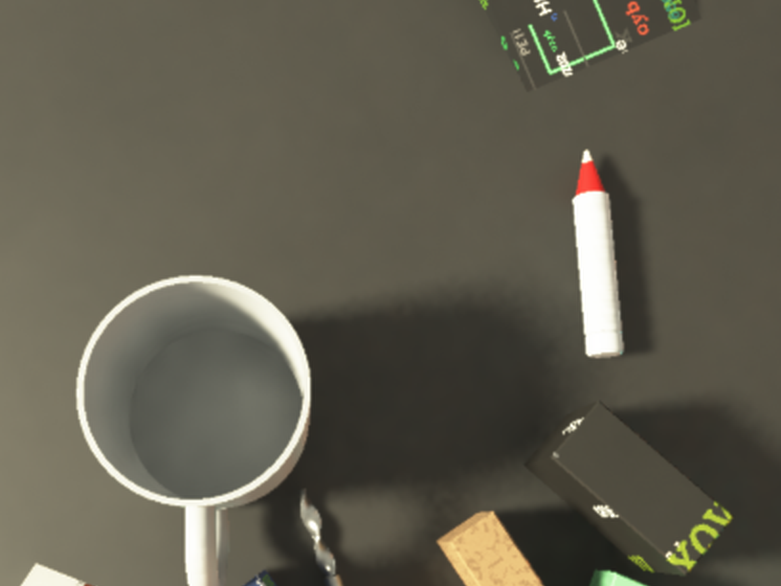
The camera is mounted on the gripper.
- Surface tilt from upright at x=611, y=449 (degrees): 90 deg
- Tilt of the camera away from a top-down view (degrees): 15 deg
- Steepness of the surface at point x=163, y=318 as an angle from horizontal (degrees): 89 deg
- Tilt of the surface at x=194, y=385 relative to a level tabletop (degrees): 0 deg
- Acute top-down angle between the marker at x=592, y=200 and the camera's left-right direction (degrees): 87 deg
